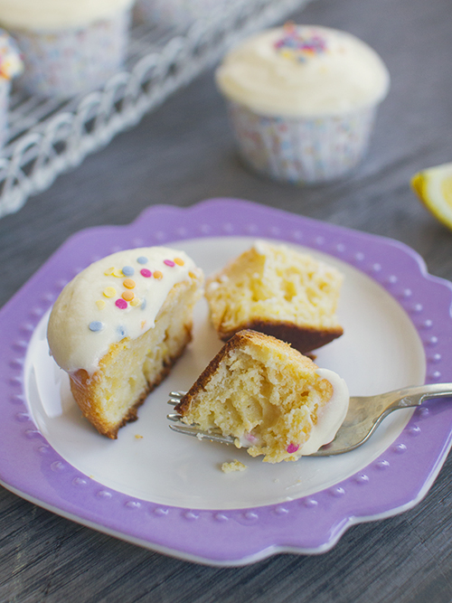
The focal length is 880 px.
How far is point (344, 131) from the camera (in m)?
0.37
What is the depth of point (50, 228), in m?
0.36
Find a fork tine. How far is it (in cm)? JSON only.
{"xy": [201, 434], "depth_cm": 27.4}
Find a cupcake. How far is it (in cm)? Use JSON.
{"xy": [303, 101], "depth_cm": 35.6}
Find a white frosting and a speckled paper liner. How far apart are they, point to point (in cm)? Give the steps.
White frosting: pixel (303, 74), depth ~ 35.6 cm
Speckled paper liner: pixel (302, 143), depth ~ 36.9 cm
Difference across the image ~ 2.6 cm
Depth difference = 36.9 - 35.6 = 1.3 cm
Straight-line distance = sqrt(difference across the image**2 + depth difference**2) = sqrt(2.6**2 + 1.3**2) = 2.9 cm
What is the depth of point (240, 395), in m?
0.27
